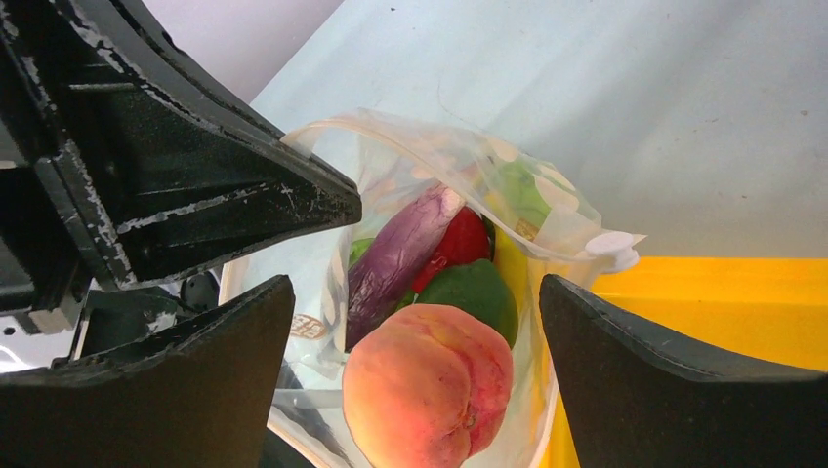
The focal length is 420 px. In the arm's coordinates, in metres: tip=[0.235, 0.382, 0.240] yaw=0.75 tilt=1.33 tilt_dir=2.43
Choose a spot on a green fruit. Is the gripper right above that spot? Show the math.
Green fruit: pixel (467, 287)
Spot straight below the gripper: (463, 316)
Gap right in the image ≈ -0.011 m
Gap up in the image ≈ 0.028 m
Image right, in the arm's axes = (cos(yaw), sin(yaw)) = (cos(0.75), sin(0.75)) = (0.732, 0.682)
Image up, in the arm's axes = (-sin(yaw), cos(yaw)) = (-0.682, 0.732)
Move = gap right · image right + gap up · image up = -0.011 · (0.732, 0.682) + 0.028 · (-0.682, 0.732) = (-0.027, 0.013) m
Target = tip + move = (0.235, 0.382) + (-0.027, 0.013) = (0.208, 0.395) m
Length of the move = √((-0.027)² + 0.013²) = 0.030 m
Lined up (within 0.02 m)? 0.030 ≥ 0.02, so no
